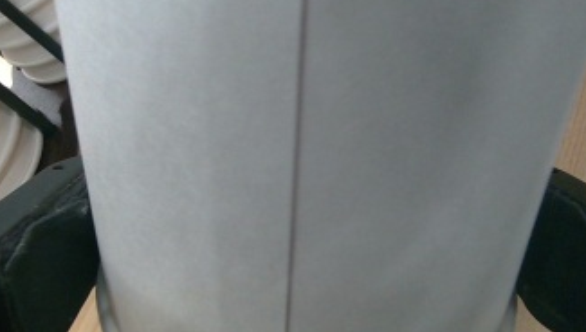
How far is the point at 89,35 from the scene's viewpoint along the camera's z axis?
46mm

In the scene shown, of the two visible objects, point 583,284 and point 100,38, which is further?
point 583,284

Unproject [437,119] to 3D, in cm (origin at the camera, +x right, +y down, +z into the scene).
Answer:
(1.6, -0.5, 4.4)

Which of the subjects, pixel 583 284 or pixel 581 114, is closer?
pixel 583 284

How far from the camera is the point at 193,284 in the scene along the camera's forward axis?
5.4cm

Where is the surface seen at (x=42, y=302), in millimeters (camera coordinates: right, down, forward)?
(-43, 23, 64)

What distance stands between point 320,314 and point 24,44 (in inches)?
8.41

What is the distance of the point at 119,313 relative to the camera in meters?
0.067

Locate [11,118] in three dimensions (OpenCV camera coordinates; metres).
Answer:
(-0.136, -0.023, 0.182)

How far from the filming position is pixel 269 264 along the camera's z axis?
5.1 centimetres

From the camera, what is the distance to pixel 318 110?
4.2 centimetres

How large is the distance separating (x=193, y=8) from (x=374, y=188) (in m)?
0.028

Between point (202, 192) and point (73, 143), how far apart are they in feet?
0.632

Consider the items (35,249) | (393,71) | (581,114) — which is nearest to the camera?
(393,71)

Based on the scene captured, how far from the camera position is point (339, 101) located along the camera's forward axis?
1.65 inches

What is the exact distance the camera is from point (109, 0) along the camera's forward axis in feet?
0.140

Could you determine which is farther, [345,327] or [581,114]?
[581,114]

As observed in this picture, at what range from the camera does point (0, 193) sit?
176 mm

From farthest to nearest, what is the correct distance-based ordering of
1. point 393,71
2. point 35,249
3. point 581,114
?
point 581,114 > point 35,249 > point 393,71

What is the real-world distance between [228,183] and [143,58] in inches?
0.67

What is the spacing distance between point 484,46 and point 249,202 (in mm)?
31

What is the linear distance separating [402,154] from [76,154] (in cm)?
20.7

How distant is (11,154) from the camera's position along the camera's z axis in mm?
178
